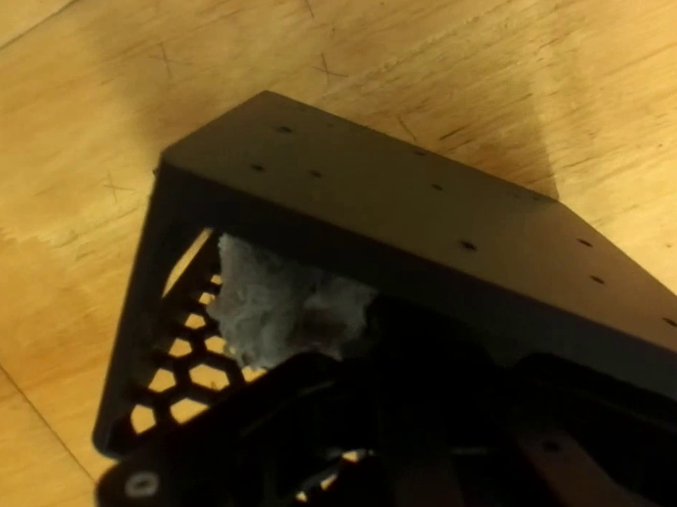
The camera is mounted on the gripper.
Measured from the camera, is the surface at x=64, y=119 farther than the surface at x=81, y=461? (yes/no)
No
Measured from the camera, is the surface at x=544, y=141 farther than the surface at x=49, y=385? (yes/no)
No
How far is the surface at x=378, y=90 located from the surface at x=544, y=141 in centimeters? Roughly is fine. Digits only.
7
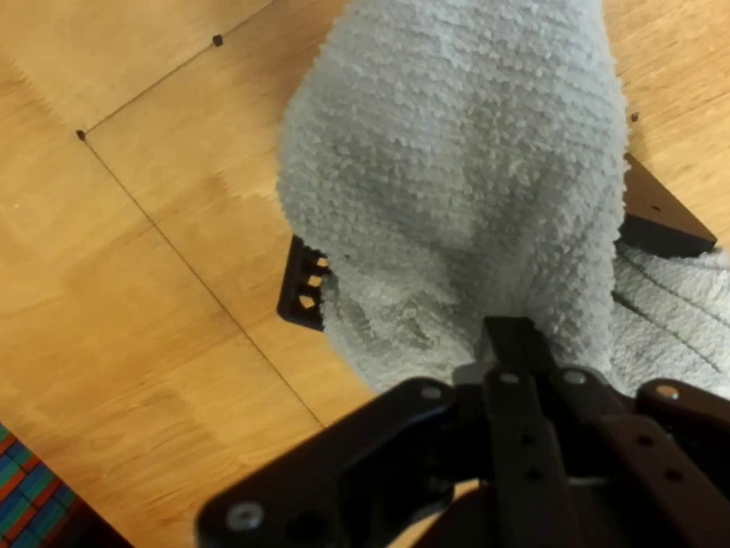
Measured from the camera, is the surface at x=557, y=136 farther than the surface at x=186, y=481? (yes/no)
No
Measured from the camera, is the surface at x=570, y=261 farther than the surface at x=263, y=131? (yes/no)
No
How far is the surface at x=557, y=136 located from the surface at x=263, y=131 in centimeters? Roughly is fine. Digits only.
21
